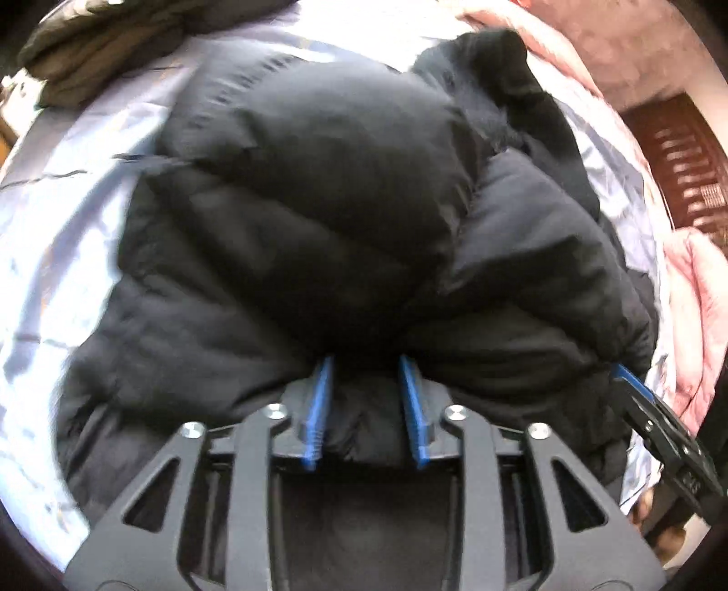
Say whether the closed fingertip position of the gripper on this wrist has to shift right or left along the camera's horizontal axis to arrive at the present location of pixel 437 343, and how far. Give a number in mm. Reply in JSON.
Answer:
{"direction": "right", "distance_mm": 29}

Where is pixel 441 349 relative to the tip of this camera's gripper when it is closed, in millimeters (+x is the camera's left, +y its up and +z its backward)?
(-31, 11, 25)

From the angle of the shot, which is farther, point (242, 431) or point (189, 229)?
point (189, 229)

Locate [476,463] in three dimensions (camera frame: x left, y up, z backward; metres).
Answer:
(-0.029, -0.045, -0.057)

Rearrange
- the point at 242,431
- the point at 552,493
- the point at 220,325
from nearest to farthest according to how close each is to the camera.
the point at 552,493, the point at 242,431, the point at 220,325

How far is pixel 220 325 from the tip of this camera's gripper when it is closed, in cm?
6.9

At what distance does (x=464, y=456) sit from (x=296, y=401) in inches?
2.17

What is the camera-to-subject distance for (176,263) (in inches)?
3.44

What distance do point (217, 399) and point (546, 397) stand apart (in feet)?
0.416

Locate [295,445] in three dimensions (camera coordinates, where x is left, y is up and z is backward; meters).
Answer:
(0.019, -0.043, -0.066)

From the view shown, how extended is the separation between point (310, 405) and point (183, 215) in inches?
3.32

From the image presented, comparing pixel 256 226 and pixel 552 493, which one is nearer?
pixel 552 493

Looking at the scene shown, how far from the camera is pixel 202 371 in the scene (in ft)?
0.265

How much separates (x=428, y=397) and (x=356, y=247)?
0.060 meters

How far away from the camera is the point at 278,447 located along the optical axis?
65 millimetres

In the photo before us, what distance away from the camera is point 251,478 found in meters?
0.050

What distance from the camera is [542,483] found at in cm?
4.5

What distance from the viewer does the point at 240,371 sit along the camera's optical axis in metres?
0.088

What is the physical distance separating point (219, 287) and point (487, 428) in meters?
0.102

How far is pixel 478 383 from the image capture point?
0.333 feet

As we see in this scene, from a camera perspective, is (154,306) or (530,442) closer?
(530,442)

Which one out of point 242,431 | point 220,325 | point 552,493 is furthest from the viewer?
point 220,325

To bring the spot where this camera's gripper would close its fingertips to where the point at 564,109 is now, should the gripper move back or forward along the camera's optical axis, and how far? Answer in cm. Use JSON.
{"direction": "forward", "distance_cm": 28.0}

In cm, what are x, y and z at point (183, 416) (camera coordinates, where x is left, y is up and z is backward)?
(6.4, -4.5, -7.5)

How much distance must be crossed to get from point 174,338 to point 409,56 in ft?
1.357

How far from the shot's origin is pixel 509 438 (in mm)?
70

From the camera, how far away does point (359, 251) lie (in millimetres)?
99
